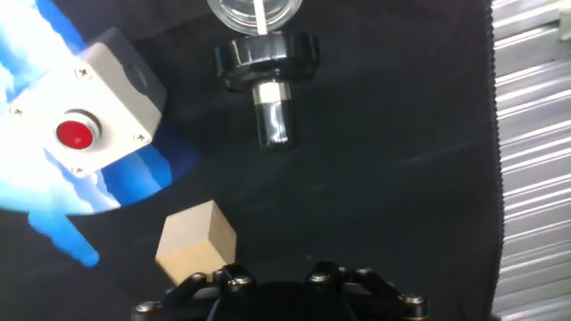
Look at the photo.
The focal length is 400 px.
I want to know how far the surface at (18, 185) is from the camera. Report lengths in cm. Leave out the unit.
42.0
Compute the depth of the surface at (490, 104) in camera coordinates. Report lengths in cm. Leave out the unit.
41.2
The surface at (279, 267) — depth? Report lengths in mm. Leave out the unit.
523
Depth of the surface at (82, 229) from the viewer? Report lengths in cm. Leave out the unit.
46.0
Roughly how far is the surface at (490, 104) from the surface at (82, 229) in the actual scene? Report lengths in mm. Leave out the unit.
462
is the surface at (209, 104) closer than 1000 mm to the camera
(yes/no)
Yes.
